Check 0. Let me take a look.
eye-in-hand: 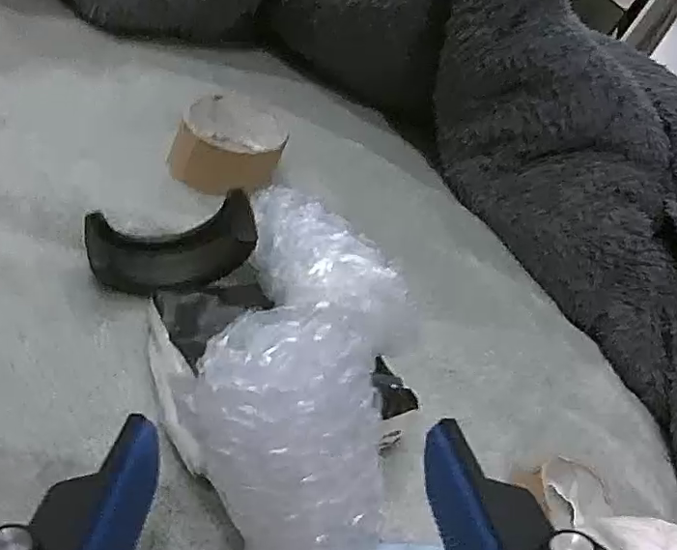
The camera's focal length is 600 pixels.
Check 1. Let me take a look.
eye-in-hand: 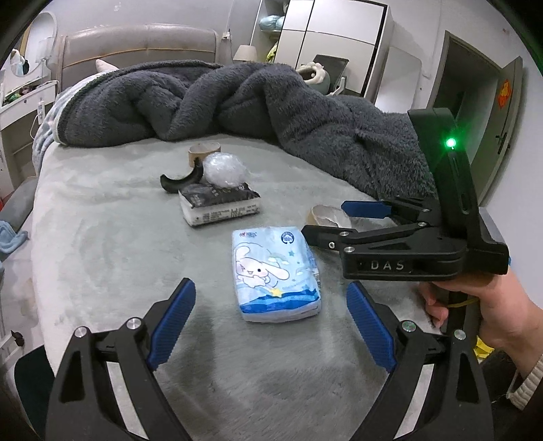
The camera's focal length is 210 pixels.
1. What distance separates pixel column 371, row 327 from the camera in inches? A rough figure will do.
3in
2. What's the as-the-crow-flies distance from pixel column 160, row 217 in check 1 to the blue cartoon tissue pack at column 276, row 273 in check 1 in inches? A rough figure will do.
5in
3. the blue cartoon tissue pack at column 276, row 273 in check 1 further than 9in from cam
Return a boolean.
false
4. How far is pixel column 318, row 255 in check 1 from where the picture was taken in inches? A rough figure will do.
7in
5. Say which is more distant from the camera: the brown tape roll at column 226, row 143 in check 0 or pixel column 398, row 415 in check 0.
the brown tape roll at column 226, row 143 in check 0
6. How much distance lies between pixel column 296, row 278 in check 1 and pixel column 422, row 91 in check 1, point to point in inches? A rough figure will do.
105in
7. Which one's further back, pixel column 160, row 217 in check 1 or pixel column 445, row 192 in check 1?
pixel column 160, row 217 in check 1
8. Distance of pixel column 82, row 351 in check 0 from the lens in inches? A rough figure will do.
6in
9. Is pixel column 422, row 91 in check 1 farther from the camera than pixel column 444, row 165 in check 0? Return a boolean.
true
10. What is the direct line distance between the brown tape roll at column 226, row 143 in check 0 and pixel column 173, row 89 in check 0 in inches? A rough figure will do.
3in
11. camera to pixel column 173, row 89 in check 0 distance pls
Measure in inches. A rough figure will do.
11in
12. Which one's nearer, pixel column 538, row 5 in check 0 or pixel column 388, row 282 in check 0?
pixel column 388, row 282 in check 0
